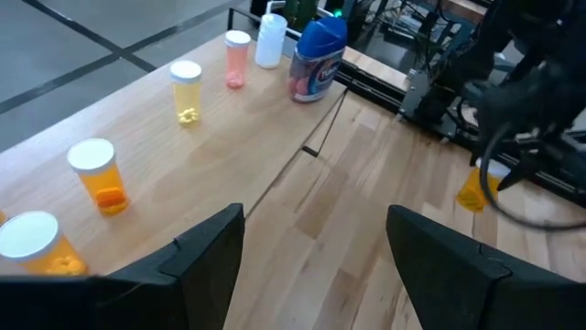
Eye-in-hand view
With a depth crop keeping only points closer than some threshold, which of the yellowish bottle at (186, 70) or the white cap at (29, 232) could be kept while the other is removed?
the white cap
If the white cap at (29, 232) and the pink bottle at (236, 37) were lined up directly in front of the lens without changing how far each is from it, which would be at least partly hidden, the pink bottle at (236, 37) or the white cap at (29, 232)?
the pink bottle
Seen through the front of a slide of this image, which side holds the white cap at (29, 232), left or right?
left
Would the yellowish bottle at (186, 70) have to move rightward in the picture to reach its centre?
yes
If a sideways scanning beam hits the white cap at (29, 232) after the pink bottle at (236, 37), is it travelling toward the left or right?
left
